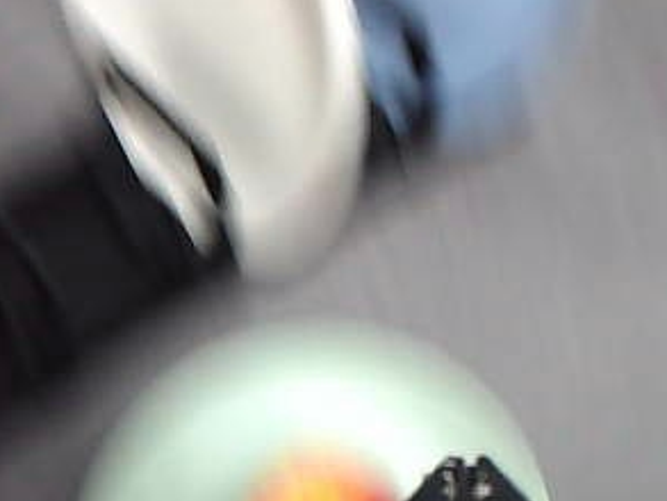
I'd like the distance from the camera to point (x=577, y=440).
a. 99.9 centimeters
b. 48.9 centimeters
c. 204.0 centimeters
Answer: b
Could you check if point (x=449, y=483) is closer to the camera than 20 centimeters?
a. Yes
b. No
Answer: a
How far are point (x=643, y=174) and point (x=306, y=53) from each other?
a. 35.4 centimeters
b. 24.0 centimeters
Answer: b
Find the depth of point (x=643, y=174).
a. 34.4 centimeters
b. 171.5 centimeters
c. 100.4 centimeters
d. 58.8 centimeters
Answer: d
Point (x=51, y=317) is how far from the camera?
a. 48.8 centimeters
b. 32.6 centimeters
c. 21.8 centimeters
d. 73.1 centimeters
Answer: a
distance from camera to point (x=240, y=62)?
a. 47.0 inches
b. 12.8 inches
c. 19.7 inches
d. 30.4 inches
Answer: c
